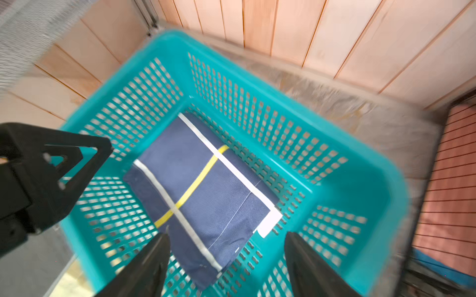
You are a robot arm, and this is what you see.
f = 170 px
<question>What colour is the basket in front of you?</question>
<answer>Teal</answer>
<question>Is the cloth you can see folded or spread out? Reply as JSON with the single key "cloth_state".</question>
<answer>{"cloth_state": "folded"}</answer>
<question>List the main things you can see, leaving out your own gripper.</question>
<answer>Plastic basket, striped cloth, wooden panelling, floor</answer>
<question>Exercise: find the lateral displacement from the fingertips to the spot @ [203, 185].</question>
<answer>Left: 4.5 cm</answer>
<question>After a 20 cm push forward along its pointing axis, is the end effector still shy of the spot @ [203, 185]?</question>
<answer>No</answer>
